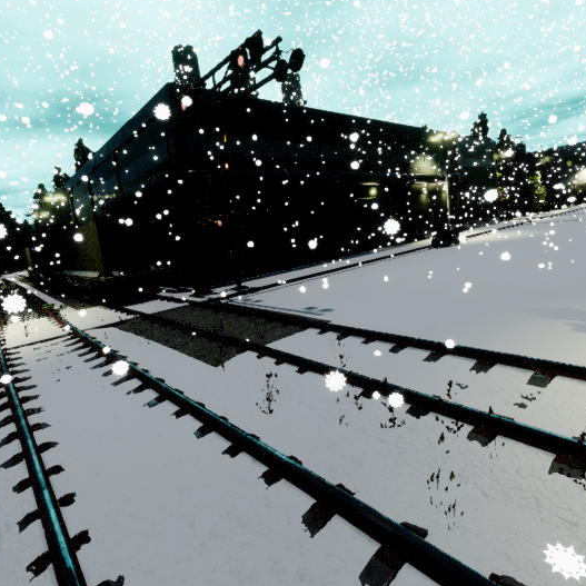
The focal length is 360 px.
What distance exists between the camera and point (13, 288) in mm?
34970

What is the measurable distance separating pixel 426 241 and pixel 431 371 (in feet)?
92.7

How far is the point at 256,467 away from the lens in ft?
14.5

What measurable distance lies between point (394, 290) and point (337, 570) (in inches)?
480

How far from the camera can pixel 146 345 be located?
1051 cm

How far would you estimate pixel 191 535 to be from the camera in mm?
3603

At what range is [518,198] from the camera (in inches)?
2338

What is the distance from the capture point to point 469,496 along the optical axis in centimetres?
371

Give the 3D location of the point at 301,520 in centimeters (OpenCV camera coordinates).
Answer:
(9, 217, 358)

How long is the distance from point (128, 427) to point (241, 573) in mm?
3487

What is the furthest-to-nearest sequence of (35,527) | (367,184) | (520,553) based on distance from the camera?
1. (367,184)
2. (35,527)
3. (520,553)

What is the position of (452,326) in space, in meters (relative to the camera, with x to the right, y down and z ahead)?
(4.09, 0.83, 9.25)

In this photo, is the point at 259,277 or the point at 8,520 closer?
the point at 8,520

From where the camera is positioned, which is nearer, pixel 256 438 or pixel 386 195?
pixel 256 438

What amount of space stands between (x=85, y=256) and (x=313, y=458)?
18.9 meters

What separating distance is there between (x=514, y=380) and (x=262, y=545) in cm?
456

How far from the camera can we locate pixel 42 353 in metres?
10.7

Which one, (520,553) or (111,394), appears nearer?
(520,553)

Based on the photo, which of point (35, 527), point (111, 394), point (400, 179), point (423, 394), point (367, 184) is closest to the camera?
point (35, 527)

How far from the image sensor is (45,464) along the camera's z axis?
5.05m

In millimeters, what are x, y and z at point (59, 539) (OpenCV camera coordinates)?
(-2157, 2265, 3455)

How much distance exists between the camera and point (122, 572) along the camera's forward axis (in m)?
3.29

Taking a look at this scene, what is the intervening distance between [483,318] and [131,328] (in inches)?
445
